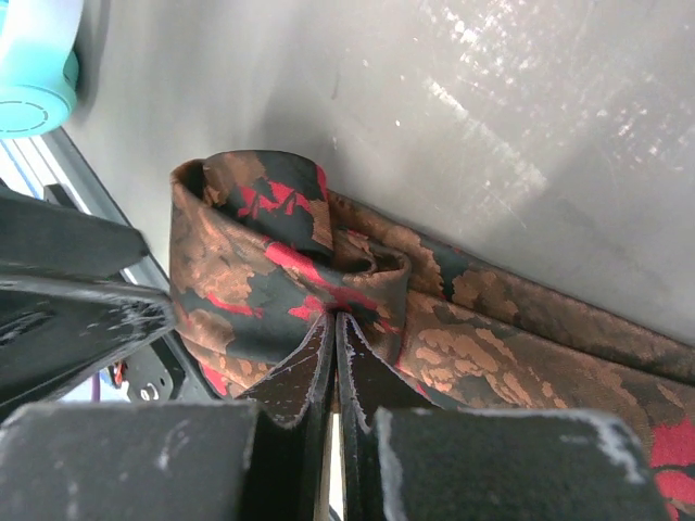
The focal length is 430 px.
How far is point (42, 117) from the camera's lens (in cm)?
25.3

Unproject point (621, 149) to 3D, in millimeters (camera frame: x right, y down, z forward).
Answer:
(65, -27, 99)

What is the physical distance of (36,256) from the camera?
0.167 metres

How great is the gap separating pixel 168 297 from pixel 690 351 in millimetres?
147

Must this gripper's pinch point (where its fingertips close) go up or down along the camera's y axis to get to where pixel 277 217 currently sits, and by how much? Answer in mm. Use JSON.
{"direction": "up", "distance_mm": 35}

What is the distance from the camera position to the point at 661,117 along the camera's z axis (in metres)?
0.093

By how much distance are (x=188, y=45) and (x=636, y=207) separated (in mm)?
188

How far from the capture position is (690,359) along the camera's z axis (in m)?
0.099

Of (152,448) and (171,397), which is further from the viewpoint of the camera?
(171,397)

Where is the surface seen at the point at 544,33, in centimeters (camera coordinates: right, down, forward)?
(4.8, -5.7, 10.3)

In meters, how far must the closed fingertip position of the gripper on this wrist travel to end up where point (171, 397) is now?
0.195

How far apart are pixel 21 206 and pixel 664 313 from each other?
0.211 meters

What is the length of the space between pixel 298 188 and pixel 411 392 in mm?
78

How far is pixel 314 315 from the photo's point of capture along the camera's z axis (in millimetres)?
137

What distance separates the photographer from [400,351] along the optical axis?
0.143 m

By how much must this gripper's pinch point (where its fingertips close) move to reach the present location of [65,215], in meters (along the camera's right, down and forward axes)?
(-0.109, -0.040, 0.019)

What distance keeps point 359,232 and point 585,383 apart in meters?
0.080

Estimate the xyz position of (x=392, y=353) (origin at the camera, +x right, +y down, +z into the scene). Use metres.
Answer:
(0.015, 0.029, 0.139)

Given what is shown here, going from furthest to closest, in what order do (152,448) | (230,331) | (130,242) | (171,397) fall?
(171,397) > (130,242) > (230,331) > (152,448)

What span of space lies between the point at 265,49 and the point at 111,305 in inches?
4.27

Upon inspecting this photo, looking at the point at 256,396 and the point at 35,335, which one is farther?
the point at 35,335

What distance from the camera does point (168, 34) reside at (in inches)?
7.79

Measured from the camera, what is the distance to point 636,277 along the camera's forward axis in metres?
0.104

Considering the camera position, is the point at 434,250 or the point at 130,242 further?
the point at 130,242

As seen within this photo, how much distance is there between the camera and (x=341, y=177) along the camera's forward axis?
155 millimetres

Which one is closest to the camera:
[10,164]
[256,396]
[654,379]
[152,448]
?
[152,448]

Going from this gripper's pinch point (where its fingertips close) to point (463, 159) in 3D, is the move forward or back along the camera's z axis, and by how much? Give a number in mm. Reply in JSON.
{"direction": "back", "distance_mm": 25}
